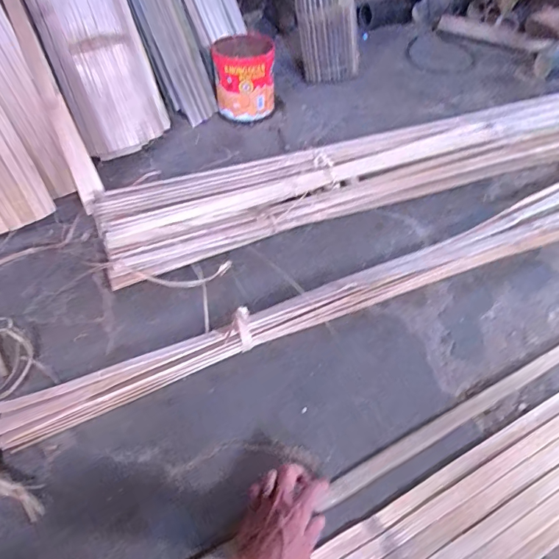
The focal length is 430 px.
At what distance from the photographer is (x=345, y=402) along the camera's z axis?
618 mm

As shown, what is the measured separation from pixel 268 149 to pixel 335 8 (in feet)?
1.387

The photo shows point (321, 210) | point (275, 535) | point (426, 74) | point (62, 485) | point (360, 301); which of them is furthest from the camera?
point (426, 74)

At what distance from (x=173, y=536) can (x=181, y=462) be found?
0.278 feet

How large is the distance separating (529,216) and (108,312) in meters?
0.789

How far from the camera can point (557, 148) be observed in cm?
95.8

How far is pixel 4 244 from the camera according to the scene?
796 millimetres

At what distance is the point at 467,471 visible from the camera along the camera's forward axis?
551 millimetres

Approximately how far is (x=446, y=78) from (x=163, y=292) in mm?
1022

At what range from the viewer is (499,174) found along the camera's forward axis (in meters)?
0.924

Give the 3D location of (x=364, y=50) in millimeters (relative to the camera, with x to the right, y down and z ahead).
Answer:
(274, -738, 1375)

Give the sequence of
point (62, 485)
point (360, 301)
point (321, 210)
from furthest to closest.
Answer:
point (321, 210) → point (360, 301) → point (62, 485)

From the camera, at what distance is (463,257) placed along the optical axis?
764mm

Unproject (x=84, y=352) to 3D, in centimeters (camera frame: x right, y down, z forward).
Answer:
(-30.6, 11.5, 66.9)

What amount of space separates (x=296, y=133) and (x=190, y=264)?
50.3 centimetres

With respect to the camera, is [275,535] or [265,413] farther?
[265,413]

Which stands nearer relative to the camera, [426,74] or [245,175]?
[245,175]

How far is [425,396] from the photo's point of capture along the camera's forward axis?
0.625 m

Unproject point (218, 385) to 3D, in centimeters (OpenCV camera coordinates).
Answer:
(-9.1, 15.8, 63.7)

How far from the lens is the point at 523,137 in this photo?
0.948 meters

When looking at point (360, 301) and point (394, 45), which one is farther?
point (394, 45)

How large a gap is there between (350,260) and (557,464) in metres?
0.440

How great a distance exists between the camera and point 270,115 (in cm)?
110.6
